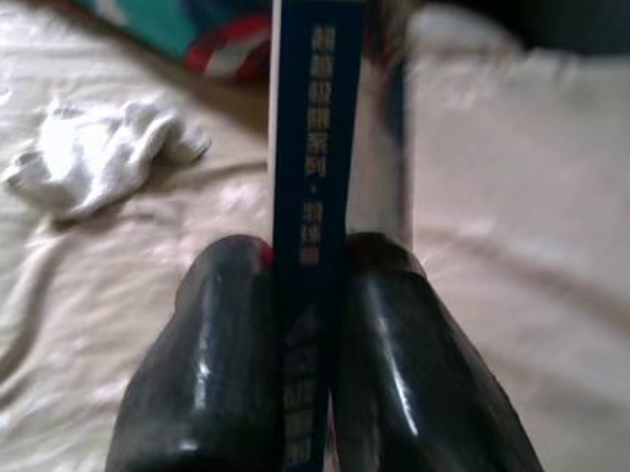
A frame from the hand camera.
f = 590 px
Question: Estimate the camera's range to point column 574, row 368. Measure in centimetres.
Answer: That's 35.2 centimetres.

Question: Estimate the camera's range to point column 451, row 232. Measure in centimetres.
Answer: That's 42.8 centimetres.

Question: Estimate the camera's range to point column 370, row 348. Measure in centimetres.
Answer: That's 7.0 centimetres.

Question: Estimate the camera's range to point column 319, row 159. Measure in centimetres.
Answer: That's 7.7 centimetres.

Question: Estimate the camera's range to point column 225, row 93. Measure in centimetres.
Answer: That's 66.5 centimetres.

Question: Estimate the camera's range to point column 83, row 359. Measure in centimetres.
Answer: That's 42.4 centimetres.

